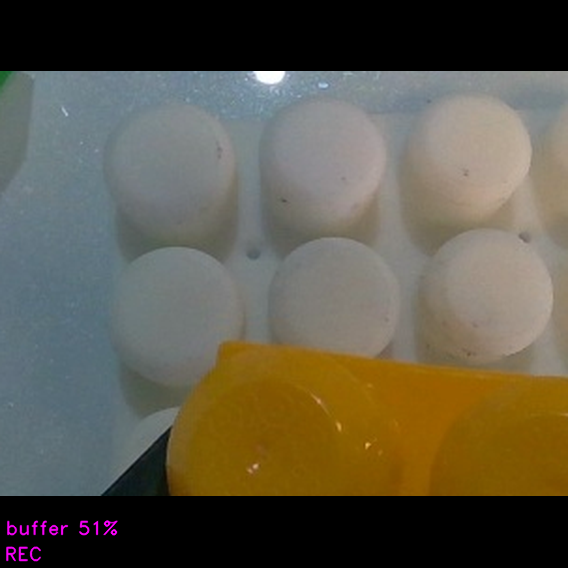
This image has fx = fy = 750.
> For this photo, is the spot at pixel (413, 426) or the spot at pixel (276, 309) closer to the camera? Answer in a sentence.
I'd say the spot at pixel (413, 426).
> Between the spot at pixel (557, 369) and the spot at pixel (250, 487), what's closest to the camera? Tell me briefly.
Closer: the spot at pixel (250, 487)
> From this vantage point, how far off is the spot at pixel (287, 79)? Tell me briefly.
Roughly 19.2 cm from the viewpoint.
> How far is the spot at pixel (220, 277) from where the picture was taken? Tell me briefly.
Roughly 15.1 cm from the viewpoint.
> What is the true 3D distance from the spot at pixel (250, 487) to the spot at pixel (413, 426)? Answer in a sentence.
I get 2.2 cm.
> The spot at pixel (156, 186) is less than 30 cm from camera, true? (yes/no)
yes
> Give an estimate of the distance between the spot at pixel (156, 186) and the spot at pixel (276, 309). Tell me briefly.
About 3.5 cm, straight-line.
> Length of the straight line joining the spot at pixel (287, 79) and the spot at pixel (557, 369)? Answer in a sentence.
The distance is about 9.8 cm.
